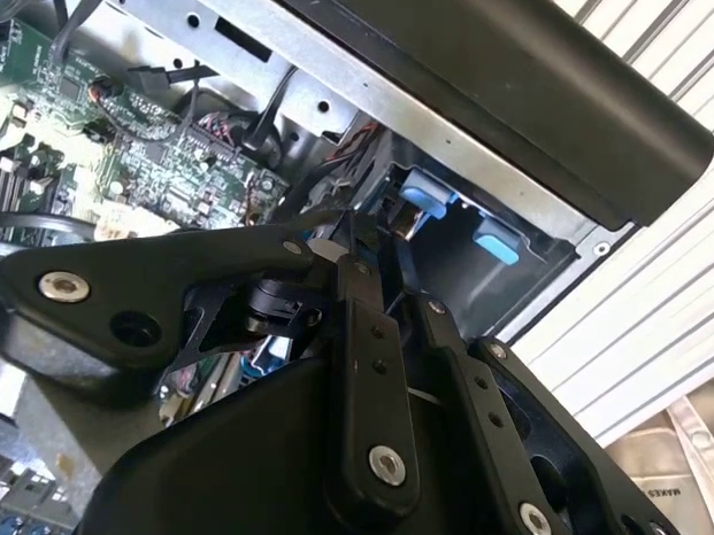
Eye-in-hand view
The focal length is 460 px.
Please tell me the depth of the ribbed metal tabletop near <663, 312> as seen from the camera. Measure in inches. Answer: 14 in.
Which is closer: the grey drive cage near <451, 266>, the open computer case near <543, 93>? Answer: The open computer case.
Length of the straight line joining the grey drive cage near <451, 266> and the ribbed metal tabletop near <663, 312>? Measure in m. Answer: 0.23 m.
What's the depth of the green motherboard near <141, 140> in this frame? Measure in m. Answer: 0.29 m.
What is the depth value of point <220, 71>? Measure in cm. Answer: 19 cm.
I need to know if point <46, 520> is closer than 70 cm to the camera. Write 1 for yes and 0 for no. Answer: 1
